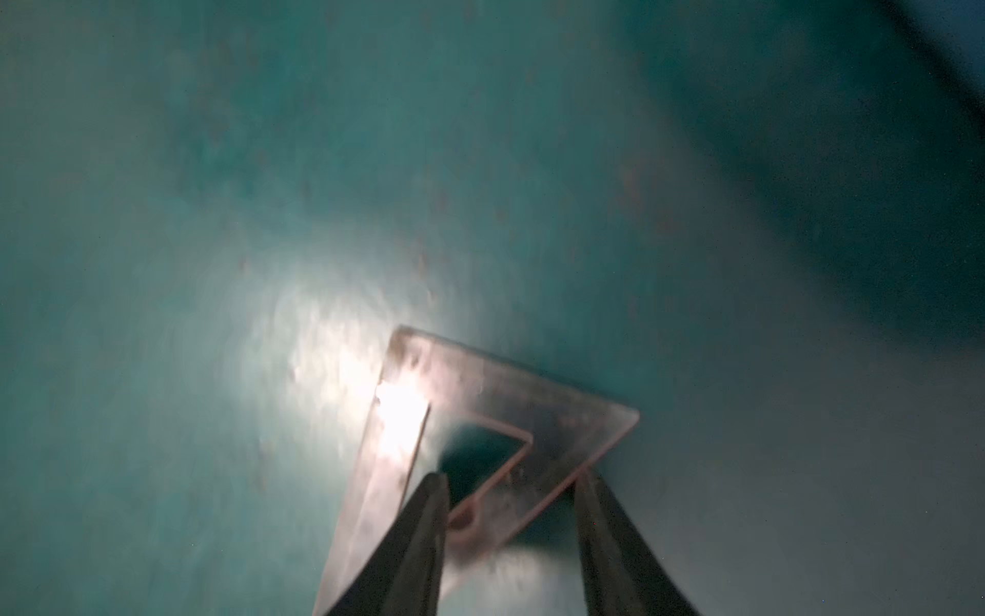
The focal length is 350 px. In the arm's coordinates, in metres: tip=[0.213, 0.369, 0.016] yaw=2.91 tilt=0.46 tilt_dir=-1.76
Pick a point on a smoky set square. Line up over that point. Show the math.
Smoky set square: at (506, 395)
Going straight down, the gripper lands at: (502, 486)
Error right in the image ≈ 0.000 m
Error up in the image ≈ 0.026 m
Image right, in the arm's axes = (cos(yaw), sin(yaw)) = (cos(2.91), sin(2.91)) = (-0.973, 0.230)
Image up, in the arm's axes = (-sin(yaw), cos(yaw)) = (-0.230, -0.973)
Move = error right × image right + error up × image up = 0.000 × (-0.973, 0.230) + 0.026 × (-0.230, -0.973) = (-0.006, -0.025) m
Target = tip + move = (0.213, 0.369) + (-0.006, -0.025) = (0.207, 0.344) m
Length of the move = √((-0.006)² + (-0.025)²) = 0.026 m
Lined up before the move (within 0.02 m)? 0.026 ≥ 0.02, so no
